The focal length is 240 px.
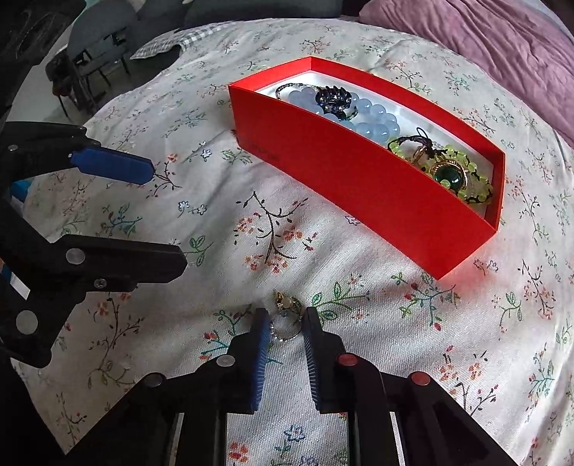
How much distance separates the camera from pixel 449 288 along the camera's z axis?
0.115m

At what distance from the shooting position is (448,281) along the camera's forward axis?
11.9 cm

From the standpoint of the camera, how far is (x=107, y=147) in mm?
212

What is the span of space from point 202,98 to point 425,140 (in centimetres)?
23.6

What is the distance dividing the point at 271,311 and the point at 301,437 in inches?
2.66

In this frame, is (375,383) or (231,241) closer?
(375,383)

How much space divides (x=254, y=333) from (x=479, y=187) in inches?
5.53

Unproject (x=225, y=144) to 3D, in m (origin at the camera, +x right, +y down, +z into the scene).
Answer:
(-0.049, -0.072, 0.182)

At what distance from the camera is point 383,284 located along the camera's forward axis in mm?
122

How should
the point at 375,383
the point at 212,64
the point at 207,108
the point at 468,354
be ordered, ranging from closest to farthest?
the point at 375,383 → the point at 468,354 → the point at 207,108 → the point at 212,64

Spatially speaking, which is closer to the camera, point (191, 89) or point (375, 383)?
point (375, 383)

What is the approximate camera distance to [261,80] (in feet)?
0.511

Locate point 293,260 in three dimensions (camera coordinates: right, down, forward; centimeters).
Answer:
(0.4, 1.5, 13.2)

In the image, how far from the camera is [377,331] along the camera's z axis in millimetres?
107

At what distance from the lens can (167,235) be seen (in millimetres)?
145

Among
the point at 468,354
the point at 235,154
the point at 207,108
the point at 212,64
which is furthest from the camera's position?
the point at 212,64

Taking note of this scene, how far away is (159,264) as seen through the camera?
0.084m

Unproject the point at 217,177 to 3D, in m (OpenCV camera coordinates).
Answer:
(-0.050, -0.041, 0.168)

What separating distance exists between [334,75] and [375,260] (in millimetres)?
159

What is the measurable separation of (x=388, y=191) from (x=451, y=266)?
0.055m

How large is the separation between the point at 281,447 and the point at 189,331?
2.98 inches

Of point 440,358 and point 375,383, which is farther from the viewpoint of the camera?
point 440,358

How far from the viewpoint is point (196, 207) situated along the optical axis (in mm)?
156
